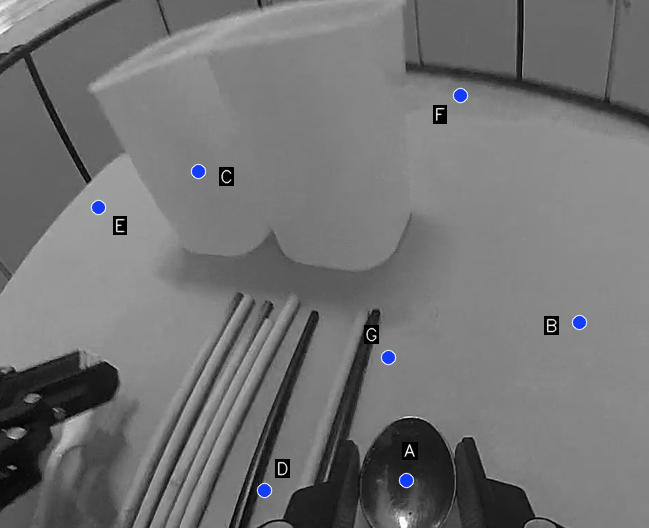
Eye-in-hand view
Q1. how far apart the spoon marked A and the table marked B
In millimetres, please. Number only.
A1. 106

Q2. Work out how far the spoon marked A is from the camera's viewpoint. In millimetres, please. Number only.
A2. 110

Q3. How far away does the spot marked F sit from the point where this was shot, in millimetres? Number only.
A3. 1559

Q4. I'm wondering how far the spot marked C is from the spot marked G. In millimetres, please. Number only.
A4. 128

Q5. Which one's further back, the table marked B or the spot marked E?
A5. spot marked E

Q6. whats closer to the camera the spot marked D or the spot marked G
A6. spot marked D

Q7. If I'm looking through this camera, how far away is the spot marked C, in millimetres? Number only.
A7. 202

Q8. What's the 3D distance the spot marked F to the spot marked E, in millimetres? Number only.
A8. 1538

